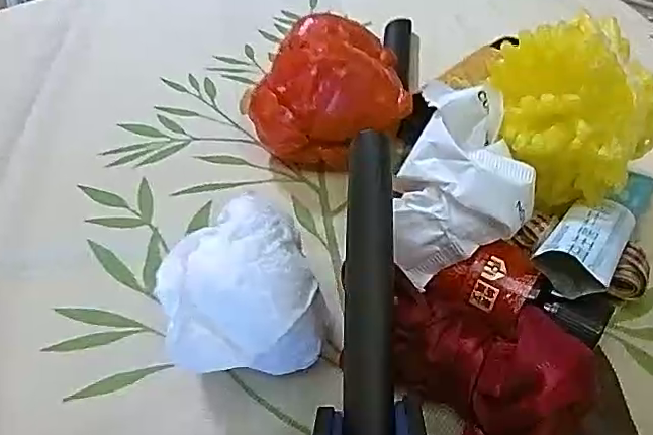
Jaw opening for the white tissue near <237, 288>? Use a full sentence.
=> To fit around the white tissue near <237, 288>, the fingers should spread 3.5 centimetres.
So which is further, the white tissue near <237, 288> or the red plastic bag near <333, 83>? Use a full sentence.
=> When the white tissue near <237, 288> and the red plastic bag near <333, 83> are compared by camera distance, the farther is the red plastic bag.
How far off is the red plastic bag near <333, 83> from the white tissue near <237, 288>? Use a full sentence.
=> The white tissue near <237, 288> and the red plastic bag near <333, 83> are 8.7 centimetres apart.
